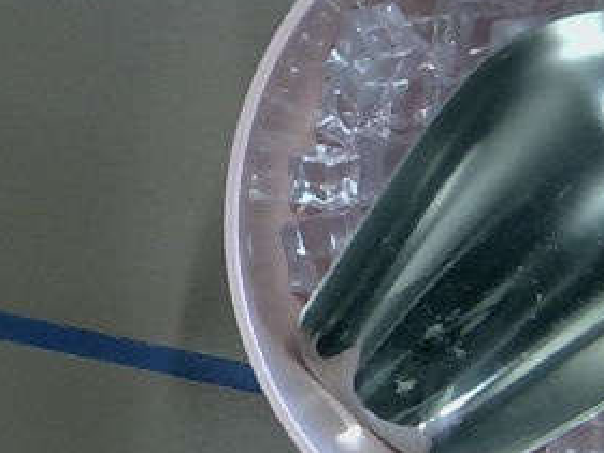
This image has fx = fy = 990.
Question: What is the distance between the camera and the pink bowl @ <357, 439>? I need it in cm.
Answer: 30.4

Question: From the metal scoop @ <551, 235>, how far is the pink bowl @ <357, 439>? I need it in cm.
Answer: 8.3

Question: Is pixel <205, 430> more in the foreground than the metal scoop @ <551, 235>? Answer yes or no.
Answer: no

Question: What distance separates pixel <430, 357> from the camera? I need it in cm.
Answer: 29.7

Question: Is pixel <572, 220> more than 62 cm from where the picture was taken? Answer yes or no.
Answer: no

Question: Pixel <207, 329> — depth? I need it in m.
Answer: 0.359

